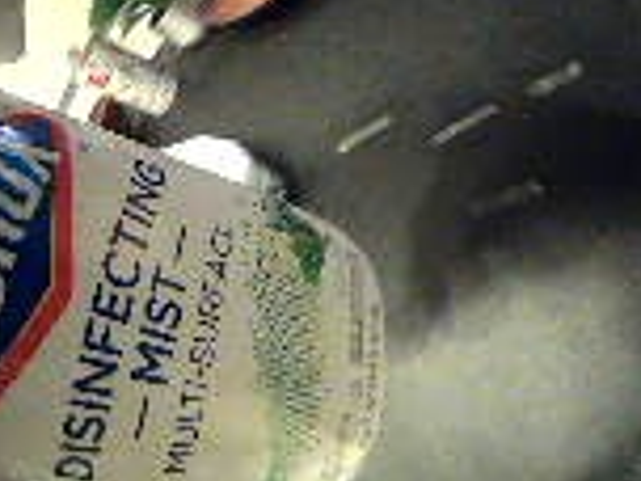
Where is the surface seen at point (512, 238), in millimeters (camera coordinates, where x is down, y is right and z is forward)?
(-1, 119, 176)

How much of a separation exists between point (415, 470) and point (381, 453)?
2.8 centimetres

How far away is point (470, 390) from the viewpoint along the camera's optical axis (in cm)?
17.5

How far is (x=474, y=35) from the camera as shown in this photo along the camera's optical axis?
0.688 ft

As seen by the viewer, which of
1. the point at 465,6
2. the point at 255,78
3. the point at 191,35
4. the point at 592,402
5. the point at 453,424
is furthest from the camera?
the point at 191,35

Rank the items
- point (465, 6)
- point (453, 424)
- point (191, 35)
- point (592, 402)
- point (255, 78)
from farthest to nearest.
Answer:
point (191, 35) > point (255, 78) > point (465, 6) > point (453, 424) > point (592, 402)

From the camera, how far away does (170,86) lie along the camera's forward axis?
0.492 m

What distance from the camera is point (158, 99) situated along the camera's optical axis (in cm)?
48.7

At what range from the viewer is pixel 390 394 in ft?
0.678

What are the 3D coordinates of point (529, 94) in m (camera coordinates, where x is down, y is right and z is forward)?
(-0.103, 0.143, 0.180)

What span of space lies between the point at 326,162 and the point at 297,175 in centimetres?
3.3

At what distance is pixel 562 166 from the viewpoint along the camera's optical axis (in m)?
0.162

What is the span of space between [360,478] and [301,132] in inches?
12.07

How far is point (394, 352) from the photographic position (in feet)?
0.691

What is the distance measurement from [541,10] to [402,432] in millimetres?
342

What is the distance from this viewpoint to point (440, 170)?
0.212 m

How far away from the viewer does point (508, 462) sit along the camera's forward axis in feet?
0.495

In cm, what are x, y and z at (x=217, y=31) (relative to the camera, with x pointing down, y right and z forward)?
(-35.2, -18.5, 47.1)

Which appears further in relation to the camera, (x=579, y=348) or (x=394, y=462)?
(x=394, y=462)

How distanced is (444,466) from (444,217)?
0.566ft

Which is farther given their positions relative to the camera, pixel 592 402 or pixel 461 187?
pixel 461 187

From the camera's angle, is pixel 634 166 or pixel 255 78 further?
pixel 255 78

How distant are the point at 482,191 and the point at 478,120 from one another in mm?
55
